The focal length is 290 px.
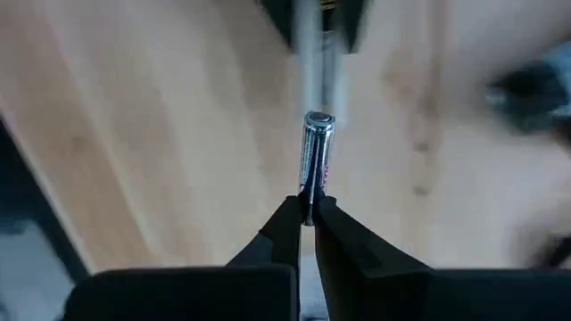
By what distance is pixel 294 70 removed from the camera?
0.141m

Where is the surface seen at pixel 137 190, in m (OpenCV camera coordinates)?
(-0.088, 0.018, 0.173)

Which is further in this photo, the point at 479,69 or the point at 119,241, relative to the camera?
the point at 119,241

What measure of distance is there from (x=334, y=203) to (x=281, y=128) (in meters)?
0.066

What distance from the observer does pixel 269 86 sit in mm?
145

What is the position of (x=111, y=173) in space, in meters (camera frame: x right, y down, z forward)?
(-0.102, 0.007, 0.170)

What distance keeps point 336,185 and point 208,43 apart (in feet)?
0.325

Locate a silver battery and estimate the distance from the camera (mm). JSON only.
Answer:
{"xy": [317, 152], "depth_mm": 99}

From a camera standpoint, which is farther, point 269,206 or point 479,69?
point 269,206

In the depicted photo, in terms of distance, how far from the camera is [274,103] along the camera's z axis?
0.148 meters

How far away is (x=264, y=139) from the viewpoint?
0.156 meters

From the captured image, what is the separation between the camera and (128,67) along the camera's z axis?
14.7 centimetres

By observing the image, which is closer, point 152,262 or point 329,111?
point 329,111

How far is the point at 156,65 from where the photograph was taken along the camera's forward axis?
145 mm

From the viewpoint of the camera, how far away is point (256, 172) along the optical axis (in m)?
0.163

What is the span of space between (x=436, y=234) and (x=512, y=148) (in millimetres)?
60

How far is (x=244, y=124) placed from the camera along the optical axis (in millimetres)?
153

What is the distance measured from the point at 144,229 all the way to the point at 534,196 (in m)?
0.227
